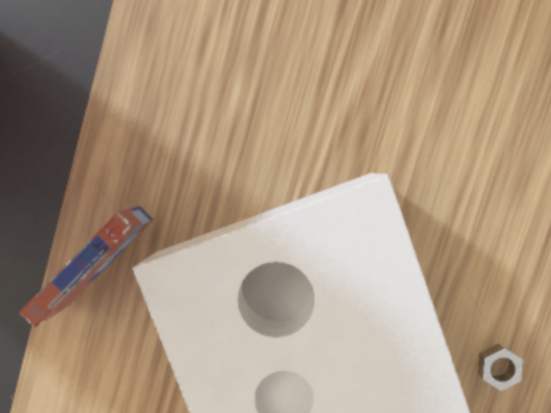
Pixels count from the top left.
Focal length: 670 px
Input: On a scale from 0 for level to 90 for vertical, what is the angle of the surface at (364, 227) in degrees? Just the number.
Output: 0
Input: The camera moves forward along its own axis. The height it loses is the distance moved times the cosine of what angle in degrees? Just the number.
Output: 3
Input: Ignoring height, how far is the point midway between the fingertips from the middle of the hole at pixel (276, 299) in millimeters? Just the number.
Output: 40
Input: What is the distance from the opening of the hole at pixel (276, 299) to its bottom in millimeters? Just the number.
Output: 28
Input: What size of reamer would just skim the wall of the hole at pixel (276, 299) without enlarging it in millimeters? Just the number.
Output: 28
